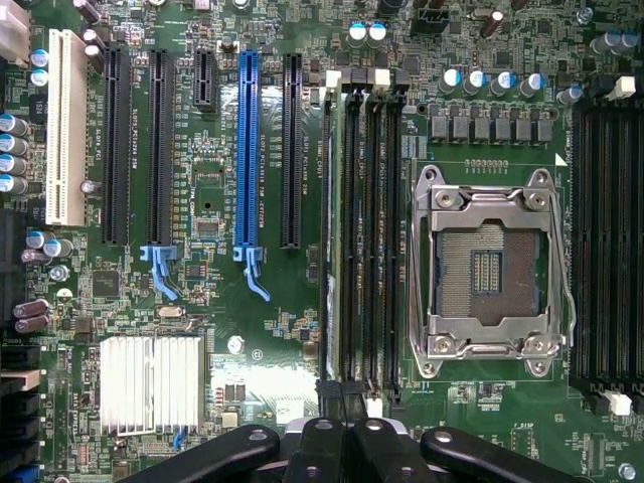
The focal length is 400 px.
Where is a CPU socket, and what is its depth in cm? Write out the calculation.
Position in the image: (488, 284)
Opposite edges: (491, 186), (491, 358)
Size in pixels = 358 - 186 = 172 px
Physical size ≈ 8.4 cm
Depth = focal length × physical size / size in pixels = 400 × 8.4 / 172 = 19.5 cm
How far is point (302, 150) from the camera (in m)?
0.193
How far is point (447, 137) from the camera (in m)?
0.196
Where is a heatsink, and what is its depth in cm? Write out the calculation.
Position in the image: (151, 376)
Opposite edges: (101, 385), (202, 385)
Size in pixels = 202 - 101 = 101 px
Physical size ≈ 4.5 cm
Depth = focal length × physical size / size in pixels = 400 × 4.5 / 101 = 17.8 cm
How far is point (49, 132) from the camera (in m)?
0.173
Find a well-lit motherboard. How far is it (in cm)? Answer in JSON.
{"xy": [267, 200], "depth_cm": 19.2}
